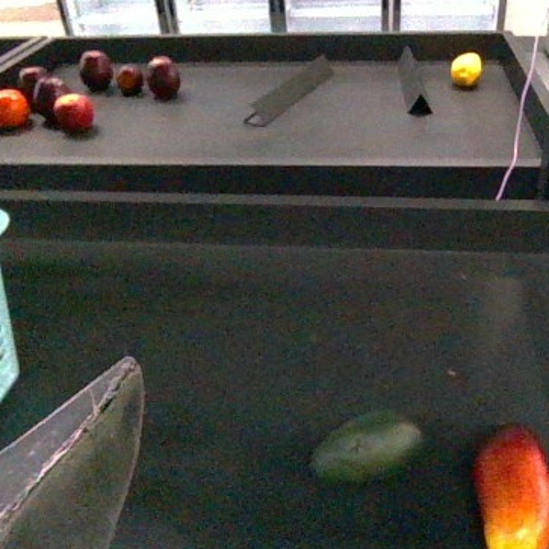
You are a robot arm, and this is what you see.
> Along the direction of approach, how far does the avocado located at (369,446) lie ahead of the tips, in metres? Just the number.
0.280
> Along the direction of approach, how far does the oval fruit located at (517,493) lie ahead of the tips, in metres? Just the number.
0.227
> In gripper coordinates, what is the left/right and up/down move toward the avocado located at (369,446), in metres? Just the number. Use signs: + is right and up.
[0.016, -0.329]
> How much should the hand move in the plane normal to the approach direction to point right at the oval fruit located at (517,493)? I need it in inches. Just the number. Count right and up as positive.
[5.0, -12.7]
